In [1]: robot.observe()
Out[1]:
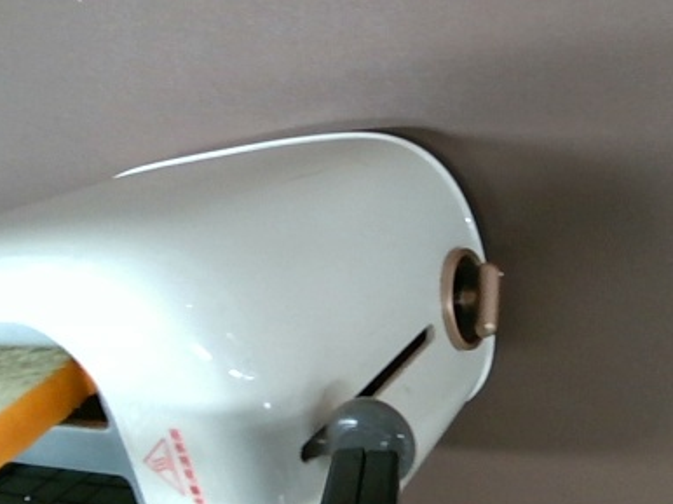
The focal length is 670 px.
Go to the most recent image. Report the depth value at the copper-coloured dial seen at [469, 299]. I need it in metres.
0.254
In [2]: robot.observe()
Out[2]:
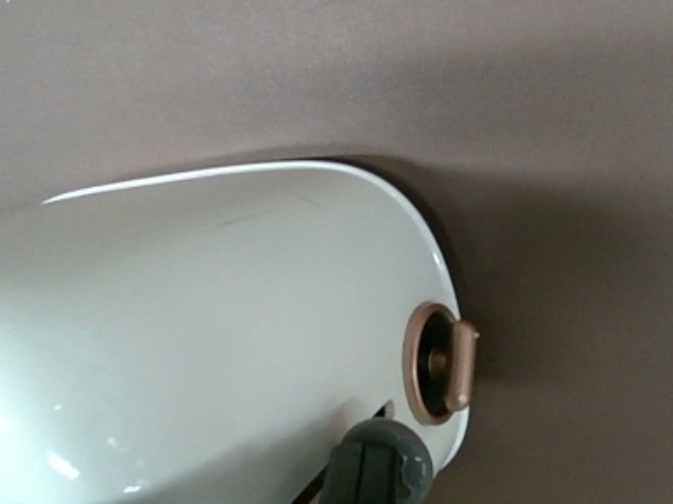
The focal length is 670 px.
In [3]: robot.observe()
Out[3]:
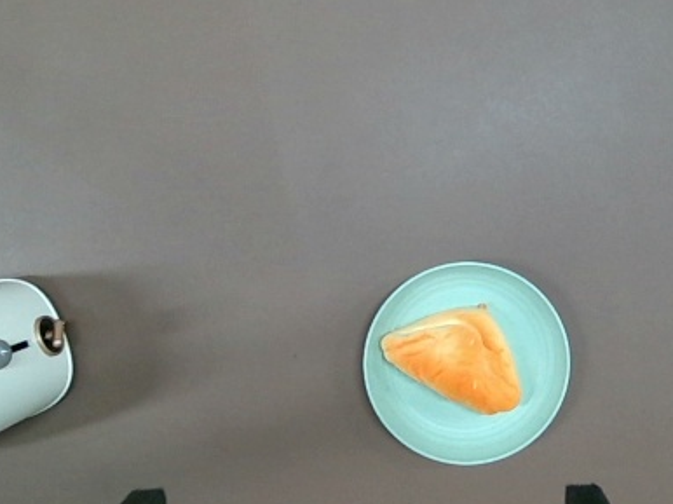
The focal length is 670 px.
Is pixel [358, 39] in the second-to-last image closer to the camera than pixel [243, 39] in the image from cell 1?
Yep
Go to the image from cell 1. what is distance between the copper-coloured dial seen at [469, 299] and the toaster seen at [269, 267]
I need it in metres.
0.096
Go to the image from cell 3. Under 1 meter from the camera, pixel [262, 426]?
Yep
